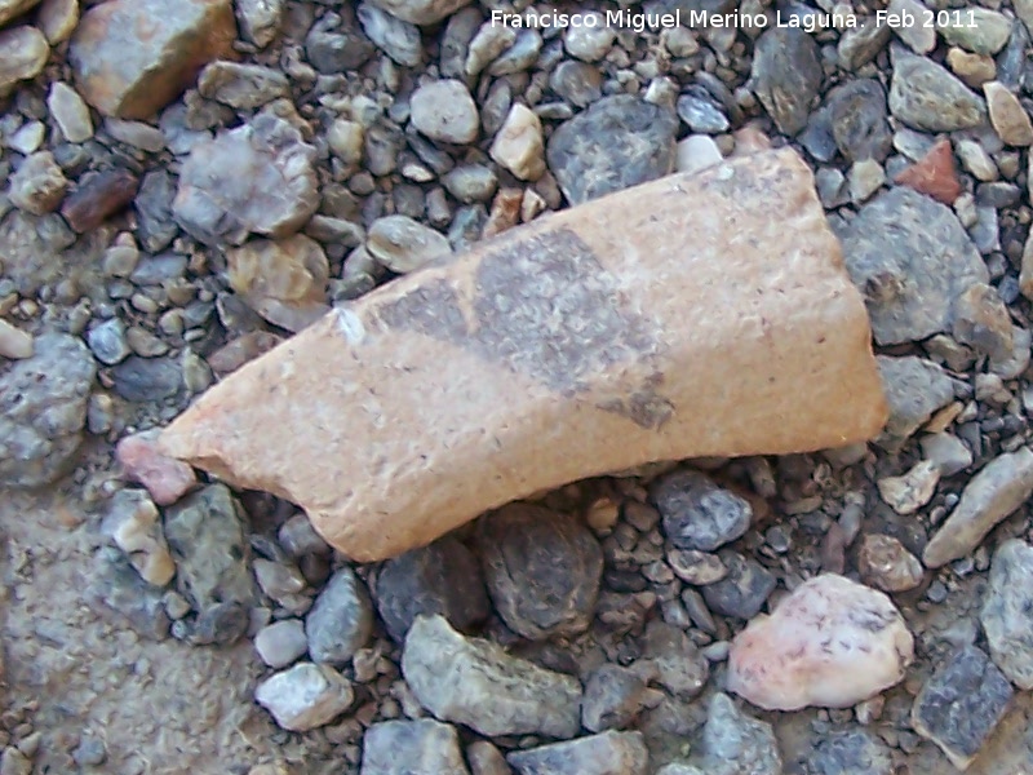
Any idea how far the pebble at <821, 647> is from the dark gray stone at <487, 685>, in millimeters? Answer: Close to 37mm.
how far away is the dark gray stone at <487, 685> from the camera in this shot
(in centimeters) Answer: I'd estimate 21.2cm.
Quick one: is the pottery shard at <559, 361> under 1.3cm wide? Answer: No
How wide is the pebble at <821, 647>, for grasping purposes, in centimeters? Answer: My estimate is 1.4cm.
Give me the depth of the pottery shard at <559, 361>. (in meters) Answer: Approximately 0.209m.
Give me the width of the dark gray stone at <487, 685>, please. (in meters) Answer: Somewhere near 0.009m.
